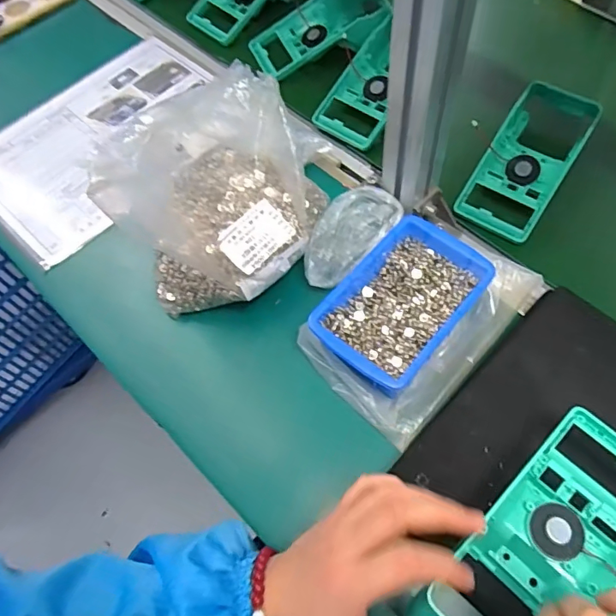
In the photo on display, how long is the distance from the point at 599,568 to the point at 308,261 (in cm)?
32.6

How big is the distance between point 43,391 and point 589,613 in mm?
1134

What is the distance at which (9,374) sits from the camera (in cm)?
100.9

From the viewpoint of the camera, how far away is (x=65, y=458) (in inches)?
48.25

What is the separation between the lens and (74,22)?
725 millimetres

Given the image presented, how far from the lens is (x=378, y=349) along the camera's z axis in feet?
1.35

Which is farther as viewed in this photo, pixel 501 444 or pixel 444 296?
pixel 444 296

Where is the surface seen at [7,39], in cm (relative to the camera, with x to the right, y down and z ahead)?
(-40.4, -36.1, 71.0)

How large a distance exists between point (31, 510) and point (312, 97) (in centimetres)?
115.2

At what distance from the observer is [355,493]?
1.061 feet

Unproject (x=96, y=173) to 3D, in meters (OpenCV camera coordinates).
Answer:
(-0.147, -0.094, 0.360)

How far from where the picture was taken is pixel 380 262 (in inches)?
17.61

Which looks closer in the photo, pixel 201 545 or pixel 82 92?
pixel 201 545

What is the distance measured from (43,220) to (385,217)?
0.36 meters

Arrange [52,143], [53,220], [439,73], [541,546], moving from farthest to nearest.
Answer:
[52,143] → [53,220] → [439,73] → [541,546]

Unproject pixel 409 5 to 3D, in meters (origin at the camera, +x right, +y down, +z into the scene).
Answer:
(0.067, -0.196, 0.325)

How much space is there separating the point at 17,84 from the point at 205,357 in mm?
493

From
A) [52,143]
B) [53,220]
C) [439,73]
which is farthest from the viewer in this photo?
[52,143]

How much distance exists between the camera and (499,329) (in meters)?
0.43

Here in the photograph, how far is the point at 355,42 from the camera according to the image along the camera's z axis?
602mm

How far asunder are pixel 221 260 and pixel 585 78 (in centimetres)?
59.1

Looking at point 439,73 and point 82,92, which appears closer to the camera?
point 439,73

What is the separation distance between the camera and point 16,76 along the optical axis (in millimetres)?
706
